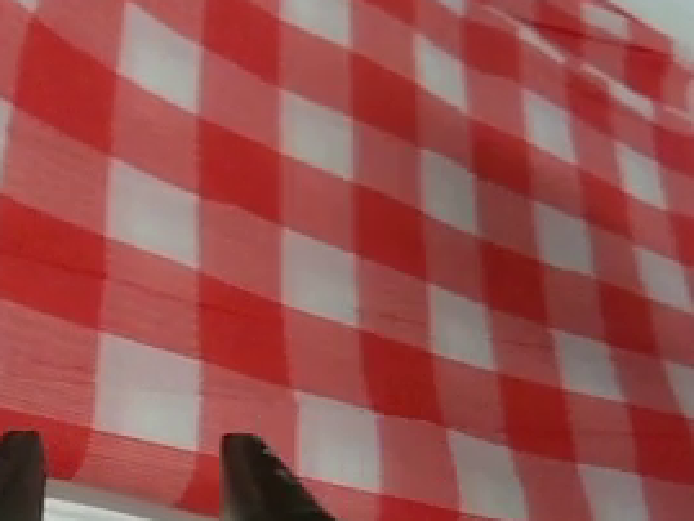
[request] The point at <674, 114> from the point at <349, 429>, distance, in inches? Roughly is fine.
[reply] About 12 inches apart.
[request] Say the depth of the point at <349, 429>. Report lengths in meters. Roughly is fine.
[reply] The depth is 0.30 meters.
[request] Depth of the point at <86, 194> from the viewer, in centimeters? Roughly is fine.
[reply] Somewhere near 27 centimeters.
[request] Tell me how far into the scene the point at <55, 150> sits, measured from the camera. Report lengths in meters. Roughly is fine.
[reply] It's roughly 0.26 meters from the lens.
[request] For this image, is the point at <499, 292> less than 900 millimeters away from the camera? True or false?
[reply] True
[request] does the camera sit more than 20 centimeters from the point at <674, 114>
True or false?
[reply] True
